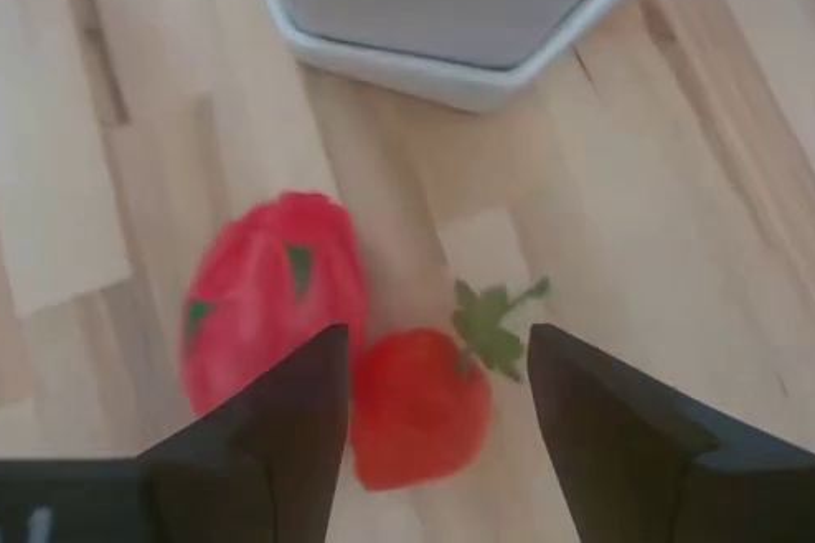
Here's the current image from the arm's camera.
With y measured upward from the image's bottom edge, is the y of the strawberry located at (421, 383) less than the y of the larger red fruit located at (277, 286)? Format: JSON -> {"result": "yes"}
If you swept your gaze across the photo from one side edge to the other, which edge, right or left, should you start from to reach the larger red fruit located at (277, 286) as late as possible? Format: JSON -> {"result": "right"}
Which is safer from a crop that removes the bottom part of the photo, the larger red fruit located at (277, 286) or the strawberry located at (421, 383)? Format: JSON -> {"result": "the larger red fruit"}
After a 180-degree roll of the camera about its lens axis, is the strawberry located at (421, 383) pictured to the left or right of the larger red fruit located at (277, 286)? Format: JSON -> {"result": "left"}
